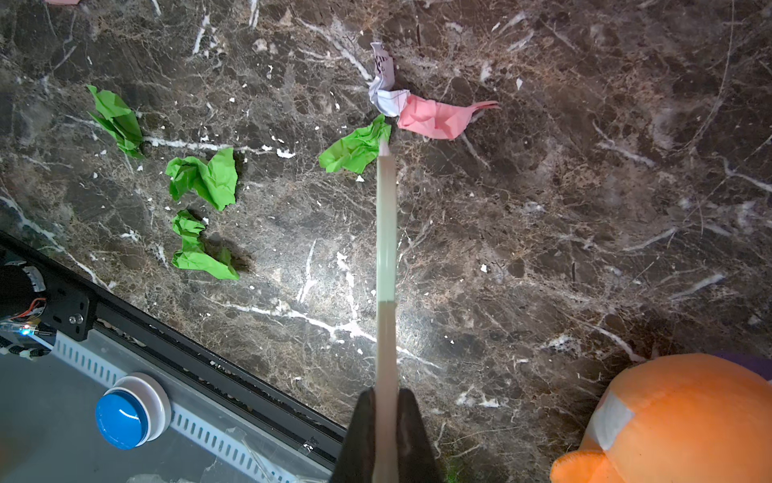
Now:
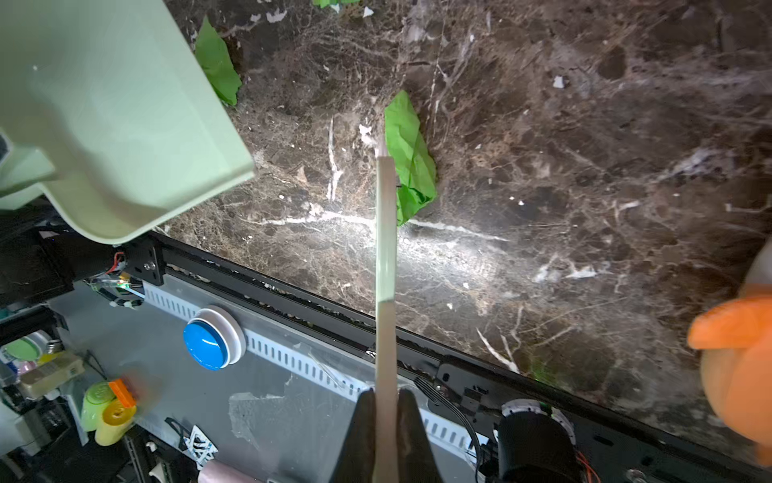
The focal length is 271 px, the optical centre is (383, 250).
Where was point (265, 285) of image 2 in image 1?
[211, 362]
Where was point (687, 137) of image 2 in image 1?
[557, 325]
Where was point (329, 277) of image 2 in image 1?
[281, 368]
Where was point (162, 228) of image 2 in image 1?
[105, 283]
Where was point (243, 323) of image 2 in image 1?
[173, 396]
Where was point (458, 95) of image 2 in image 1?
[417, 255]
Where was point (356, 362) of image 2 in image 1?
[290, 454]
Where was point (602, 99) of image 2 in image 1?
[509, 287]
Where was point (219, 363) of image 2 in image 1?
[135, 440]
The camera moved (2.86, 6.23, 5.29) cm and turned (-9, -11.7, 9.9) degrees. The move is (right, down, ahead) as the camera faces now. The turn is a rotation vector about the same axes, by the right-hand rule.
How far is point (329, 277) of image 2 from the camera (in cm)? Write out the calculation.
Same point in image 1: (281, 368)
Lens distortion: small, but non-square pixels can throw off triangulation
Depth ~ 30.6 cm
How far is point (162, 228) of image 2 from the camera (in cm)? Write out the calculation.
Same point in image 1: (105, 283)
Lens distortion: small
Corrected for the turn = (105, 283) rotated by (9, 11.7, -9.9) degrees = (208, 274)
Disparity in x = 208 - 162 = 46 px
Pixels from centre = 208 - 383 = -175 px
Depth = (focal length * move right - pixels from centre * move ahead) / disparity = (271 * 2.86 - (-175) * 5.29) / 46 = (775.06 - (-925.75)) / 46 = 1700.81 / 46 = 37.0 cm
